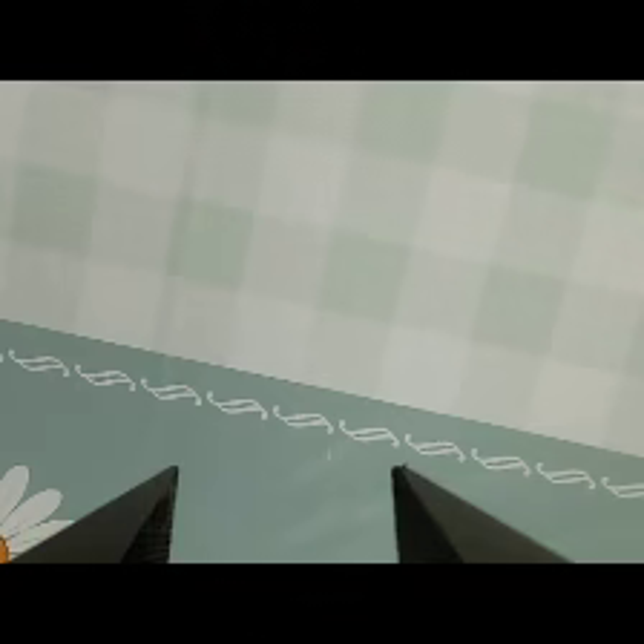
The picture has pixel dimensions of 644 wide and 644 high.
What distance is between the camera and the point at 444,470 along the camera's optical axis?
1.142 feet

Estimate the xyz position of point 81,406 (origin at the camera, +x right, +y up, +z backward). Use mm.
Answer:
(-103, -25, -345)

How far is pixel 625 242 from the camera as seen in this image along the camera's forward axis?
0.324 meters

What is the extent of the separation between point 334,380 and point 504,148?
0.458 ft

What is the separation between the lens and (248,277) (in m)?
0.331

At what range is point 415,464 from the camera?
1.143ft

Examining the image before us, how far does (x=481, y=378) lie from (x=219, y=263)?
0.146 metres

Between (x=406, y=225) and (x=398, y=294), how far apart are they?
34 millimetres

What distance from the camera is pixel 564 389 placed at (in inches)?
13.35

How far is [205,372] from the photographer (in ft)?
1.119

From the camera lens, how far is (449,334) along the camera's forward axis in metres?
0.335

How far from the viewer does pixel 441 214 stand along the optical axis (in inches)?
12.72

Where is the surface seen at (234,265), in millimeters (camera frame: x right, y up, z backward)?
(-22, 46, -330)

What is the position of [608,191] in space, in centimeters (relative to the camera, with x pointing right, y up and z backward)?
(15.9, 8.1, -32.0)

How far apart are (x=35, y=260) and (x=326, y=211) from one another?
14.7 cm

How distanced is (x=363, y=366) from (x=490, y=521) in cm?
18.9

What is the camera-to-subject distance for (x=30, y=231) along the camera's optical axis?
12.93 inches
